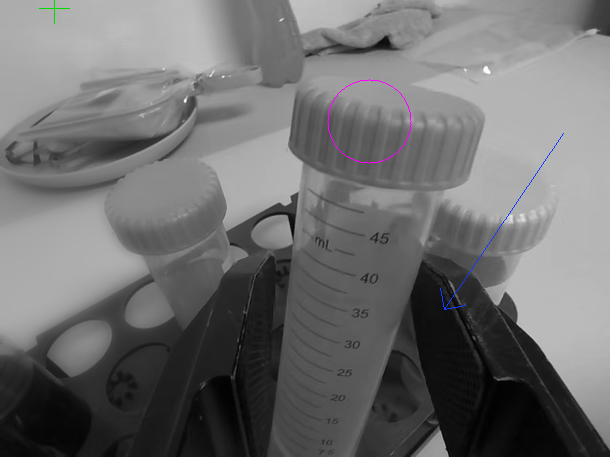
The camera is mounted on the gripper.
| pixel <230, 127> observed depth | 39.9 cm |
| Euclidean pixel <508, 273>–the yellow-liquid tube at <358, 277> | 5.3 cm |
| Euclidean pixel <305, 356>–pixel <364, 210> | 4.3 cm |
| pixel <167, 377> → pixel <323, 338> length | 3.7 cm |
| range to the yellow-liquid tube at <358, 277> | 7.7 cm |
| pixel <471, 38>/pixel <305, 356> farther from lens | pixel <471, 38> |
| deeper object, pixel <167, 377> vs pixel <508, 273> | pixel <508, 273> |
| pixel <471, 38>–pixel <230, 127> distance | 37.3 cm |
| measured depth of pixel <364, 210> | 7.0 cm |
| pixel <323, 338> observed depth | 8.7 cm |
